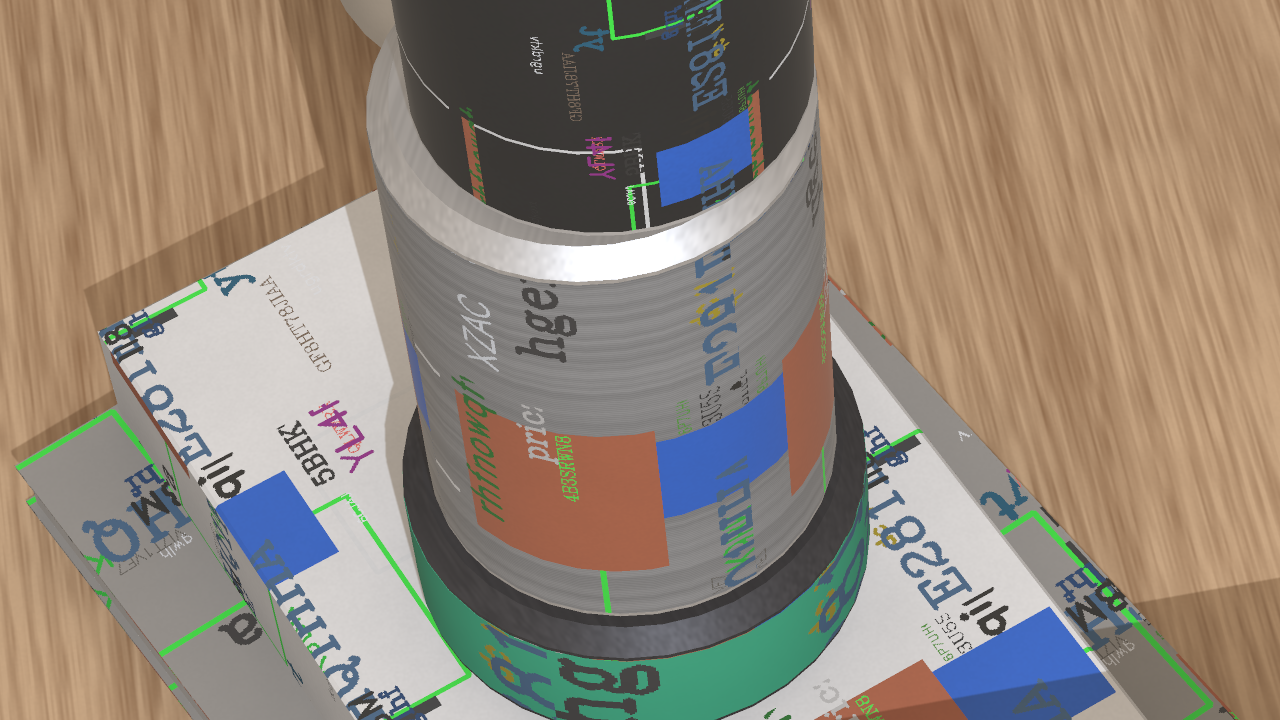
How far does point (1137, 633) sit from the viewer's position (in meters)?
0.902

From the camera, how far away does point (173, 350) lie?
3.013ft

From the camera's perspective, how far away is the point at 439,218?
754mm

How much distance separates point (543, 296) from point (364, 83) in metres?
0.264

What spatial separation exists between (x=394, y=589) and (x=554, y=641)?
0.056 metres

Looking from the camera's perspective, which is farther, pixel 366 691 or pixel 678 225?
pixel 366 691

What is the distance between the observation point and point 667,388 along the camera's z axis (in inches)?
30.51

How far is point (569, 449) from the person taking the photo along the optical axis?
2.588 feet

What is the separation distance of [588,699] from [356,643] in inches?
2.07

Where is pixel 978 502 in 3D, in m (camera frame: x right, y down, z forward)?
(0.066, 0.028, 0.922)

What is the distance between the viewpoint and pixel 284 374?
0.914 metres

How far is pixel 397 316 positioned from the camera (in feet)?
3.017

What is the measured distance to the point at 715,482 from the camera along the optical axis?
80.3 centimetres

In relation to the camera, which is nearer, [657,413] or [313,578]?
[657,413]

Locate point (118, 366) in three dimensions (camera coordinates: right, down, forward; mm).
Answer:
(-102, 1, 920)

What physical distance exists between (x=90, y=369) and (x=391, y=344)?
0.279 ft

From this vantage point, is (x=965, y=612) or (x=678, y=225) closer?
(x=678, y=225)
